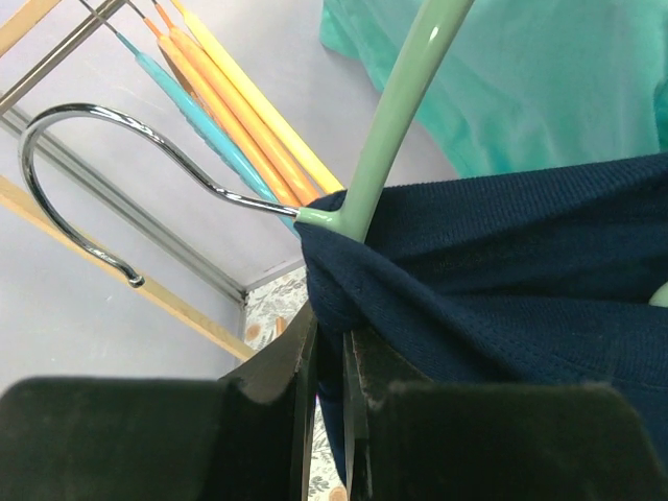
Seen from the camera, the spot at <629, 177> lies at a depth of 10.6 centimetres.
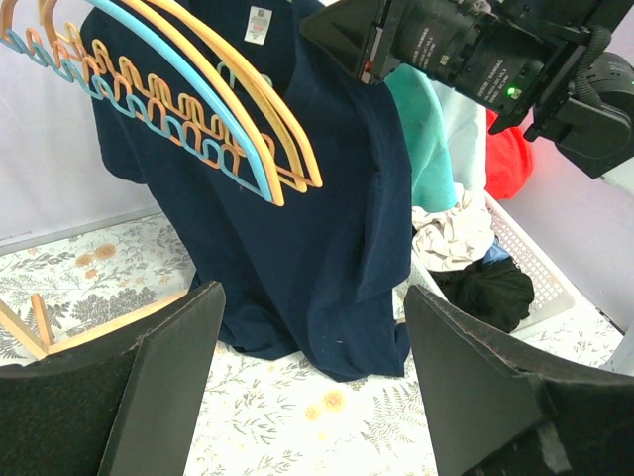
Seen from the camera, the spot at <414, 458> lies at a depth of 59.4 centimetres.
